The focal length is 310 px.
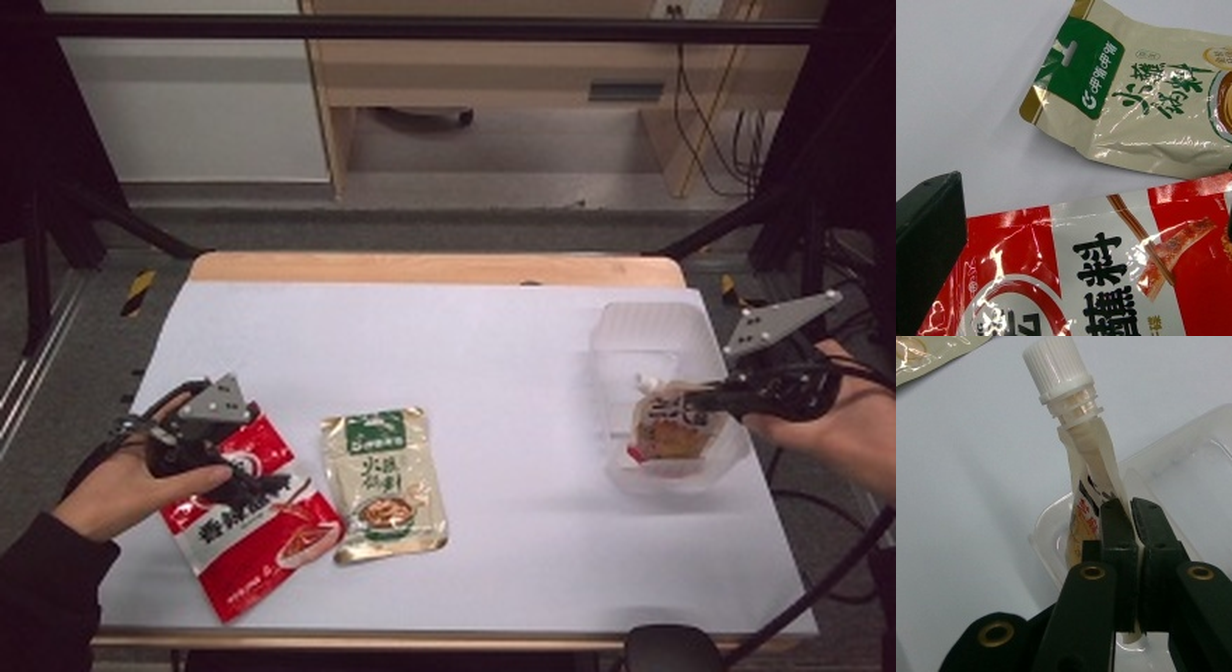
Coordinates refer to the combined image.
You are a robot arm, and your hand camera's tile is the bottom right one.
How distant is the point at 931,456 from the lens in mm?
297

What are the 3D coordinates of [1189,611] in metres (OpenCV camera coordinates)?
(0.026, 0.022, 0.060)

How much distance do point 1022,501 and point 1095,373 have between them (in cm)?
16.5

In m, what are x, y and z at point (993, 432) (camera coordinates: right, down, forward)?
(-0.067, -0.070, 0.306)

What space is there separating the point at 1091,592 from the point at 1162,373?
1.089ft

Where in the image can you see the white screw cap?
(1057,368)

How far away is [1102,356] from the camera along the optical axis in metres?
0.34

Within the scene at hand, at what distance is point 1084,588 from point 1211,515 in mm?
257

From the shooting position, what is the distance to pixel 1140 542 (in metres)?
0.08

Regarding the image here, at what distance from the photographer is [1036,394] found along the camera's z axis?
0.32 metres

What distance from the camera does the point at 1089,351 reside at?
338 mm

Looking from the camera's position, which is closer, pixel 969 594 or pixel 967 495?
pixel 969 594

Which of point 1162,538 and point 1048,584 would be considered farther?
point 1048,584

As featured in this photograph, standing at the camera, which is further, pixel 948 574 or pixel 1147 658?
pixel 948 574

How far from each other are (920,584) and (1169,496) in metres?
0.23

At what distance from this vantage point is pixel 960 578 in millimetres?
263

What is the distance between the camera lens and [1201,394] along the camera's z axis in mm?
323

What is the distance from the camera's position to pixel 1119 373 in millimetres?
330
